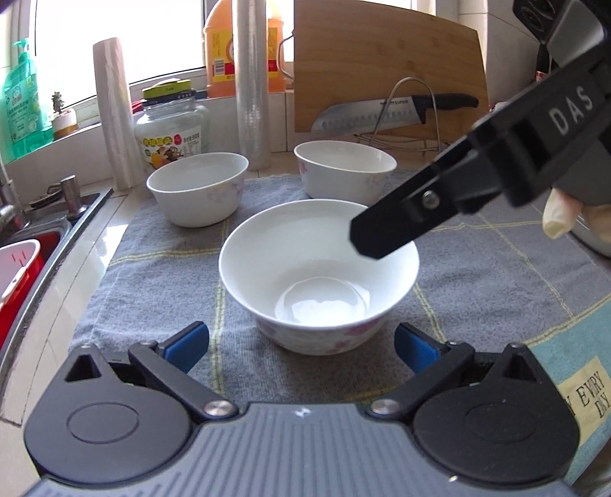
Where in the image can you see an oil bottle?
(229, 50)

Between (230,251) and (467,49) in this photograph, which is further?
(467,49)

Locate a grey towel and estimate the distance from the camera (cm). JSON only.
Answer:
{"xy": [497, 291], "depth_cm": 20.0}

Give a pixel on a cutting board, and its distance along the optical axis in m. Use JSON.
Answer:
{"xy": [386, 69], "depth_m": 0.362}

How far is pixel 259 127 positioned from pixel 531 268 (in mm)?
388

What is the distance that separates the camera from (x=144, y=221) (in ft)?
0.952

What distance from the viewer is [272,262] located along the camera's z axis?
0.190m

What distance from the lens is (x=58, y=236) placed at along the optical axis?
0.965 ft

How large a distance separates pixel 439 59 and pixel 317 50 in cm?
21.3

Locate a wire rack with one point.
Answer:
(386, 111)

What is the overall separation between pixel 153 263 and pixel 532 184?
259 millimetres

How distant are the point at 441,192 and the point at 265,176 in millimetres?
342

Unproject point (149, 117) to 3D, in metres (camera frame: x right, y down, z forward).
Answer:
(-0.210, -0.189, 0.316)

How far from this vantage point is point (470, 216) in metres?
0.301

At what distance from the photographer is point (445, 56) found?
35.6 cm

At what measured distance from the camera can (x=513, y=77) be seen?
1.394 feet

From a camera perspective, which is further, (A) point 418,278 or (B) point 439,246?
(B) point 439,246

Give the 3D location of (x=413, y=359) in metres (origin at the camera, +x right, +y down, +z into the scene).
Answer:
(0.048, 0.044, 0.110)

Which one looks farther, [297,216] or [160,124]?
[160,124]

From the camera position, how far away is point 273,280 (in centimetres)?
18.8

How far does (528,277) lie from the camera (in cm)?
21.0
